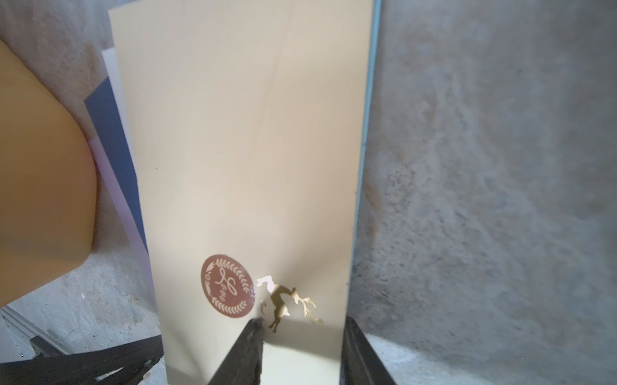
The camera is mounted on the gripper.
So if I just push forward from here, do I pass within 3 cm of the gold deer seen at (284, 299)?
yes
